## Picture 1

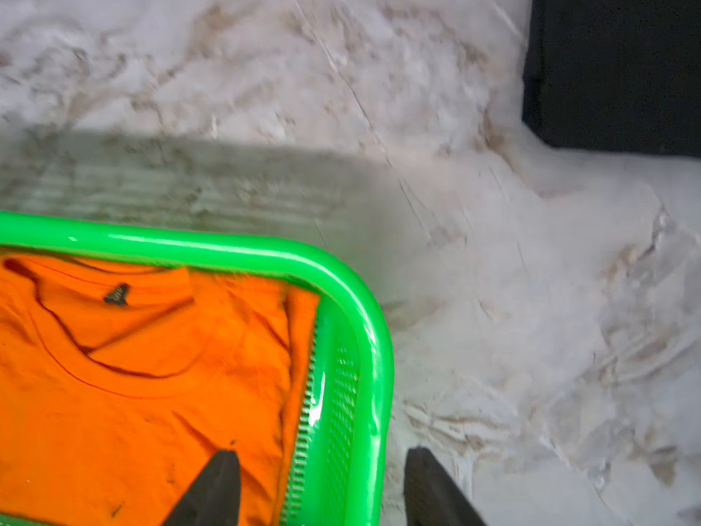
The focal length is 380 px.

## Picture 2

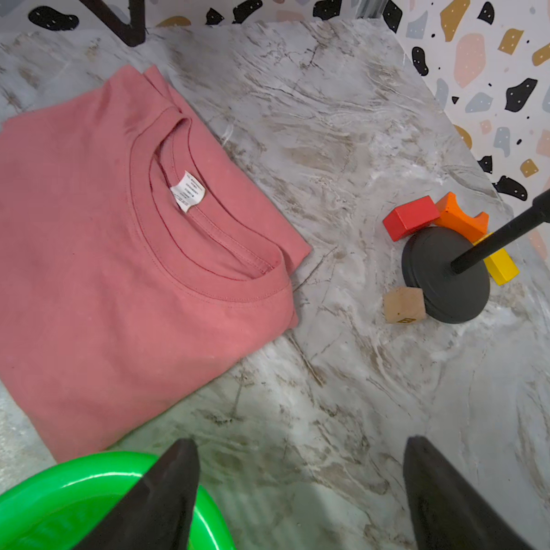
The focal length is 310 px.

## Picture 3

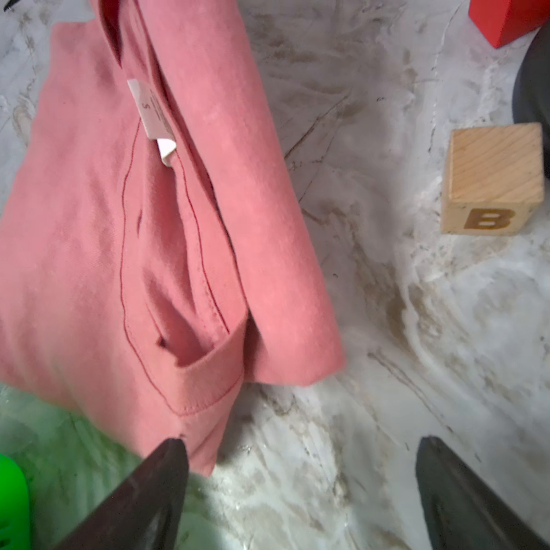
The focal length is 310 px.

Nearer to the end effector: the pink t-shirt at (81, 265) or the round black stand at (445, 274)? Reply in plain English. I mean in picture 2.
Measured against the round black stand at (445, 274) and the pink t-shirt at (81, 265), the gripper tips sit closer to the pink t-shirt.
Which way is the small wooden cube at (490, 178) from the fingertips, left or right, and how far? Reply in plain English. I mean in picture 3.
The lateral shift required before the jaws line up with the small wooden cube at (490, 178) is 0.066 m to the right.
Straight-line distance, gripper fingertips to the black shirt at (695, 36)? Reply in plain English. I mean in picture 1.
The Euclidean distance from the gripper fingertips to the black shirt at (695, 36) is 0.349 m.
